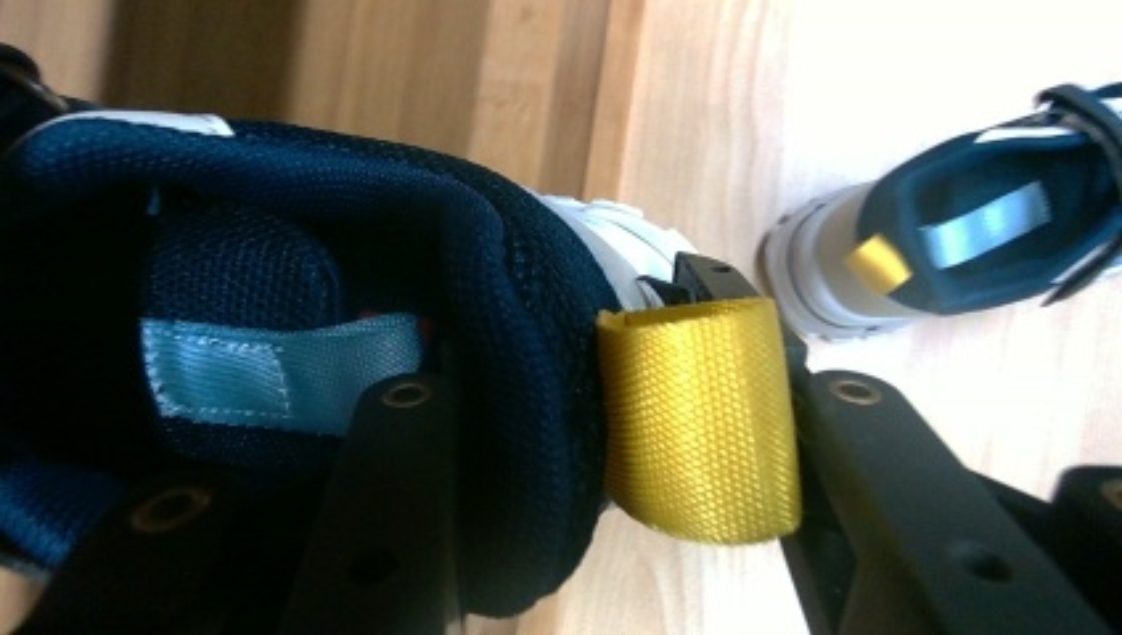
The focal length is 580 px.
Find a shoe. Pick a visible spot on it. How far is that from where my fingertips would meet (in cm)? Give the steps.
Where the fingertips would meet: pixel (613, 350), depth ≈ 11.2 cm
Shoe: pixel (983, 231), depth ≈ 23.5 cm
Ahead = object depth - fingertip depth = 23.5 - 11.2 = 12.3 cm
Right of the fingertips ≈ 16.5 cm
Down from the fingertips ≈ -4.2 cm
Straight-line distance = √(ahead² + right² + down²) = √(12.3² + 16.5² + (-4.2)²) = 21.0 cm
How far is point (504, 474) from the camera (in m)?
0.08
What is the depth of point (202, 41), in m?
0.40
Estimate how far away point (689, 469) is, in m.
0.07
